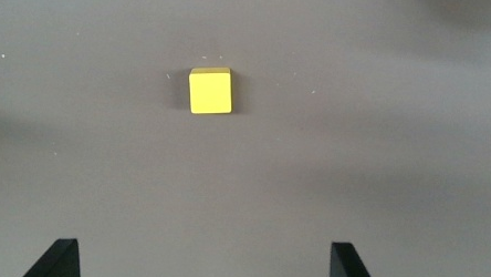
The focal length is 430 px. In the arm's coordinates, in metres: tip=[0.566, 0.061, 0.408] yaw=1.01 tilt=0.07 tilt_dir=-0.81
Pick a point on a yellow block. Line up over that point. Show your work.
Yellow block: at (210, 92)
Where the gripper would land: (230, 91)
Offset right in the image ≈ -0.024 m
Offset up in the image ≈ -0.001 m
Image right, in the arm's axes = (cos(yaw), sin(yaw)) = (cos(1.01), sin(1.01)) = (0.532, 0.847)
Image up, in the arm's axes = (-sin(yaw), cos(yaw)) = (-0.847, 0.532)
Move = offset right × image right + offset up × image up = -0.024 × (0.532, 0.847) + (-0.001) × (-0.847, 0.532) = (-0.012, -0.021) m
New position = tip + move = (0.566, 0.061) + (-0.012, -0.021) = (0.554, 0.040) m
Distance to move = √((-0.012)² + (-0.021)²) = 0.024 m
Lined up before moving (within 0.02 m)? 0.024 ≥ 0.02, so no
